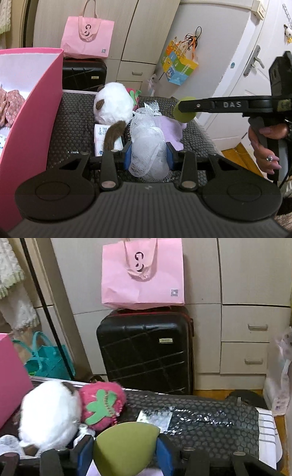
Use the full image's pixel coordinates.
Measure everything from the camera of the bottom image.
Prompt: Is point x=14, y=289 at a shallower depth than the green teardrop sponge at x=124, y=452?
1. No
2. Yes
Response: 1.

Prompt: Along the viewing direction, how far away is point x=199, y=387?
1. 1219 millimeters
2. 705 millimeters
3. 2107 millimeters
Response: 1.

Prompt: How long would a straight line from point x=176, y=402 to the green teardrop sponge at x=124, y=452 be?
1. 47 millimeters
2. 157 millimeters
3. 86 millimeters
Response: 2.

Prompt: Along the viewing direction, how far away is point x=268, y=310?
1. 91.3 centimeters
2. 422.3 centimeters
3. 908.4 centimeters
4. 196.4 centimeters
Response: 1.

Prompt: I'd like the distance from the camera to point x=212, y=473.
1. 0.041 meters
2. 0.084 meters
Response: 2.

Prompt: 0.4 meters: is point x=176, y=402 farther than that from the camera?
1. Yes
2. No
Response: 2.

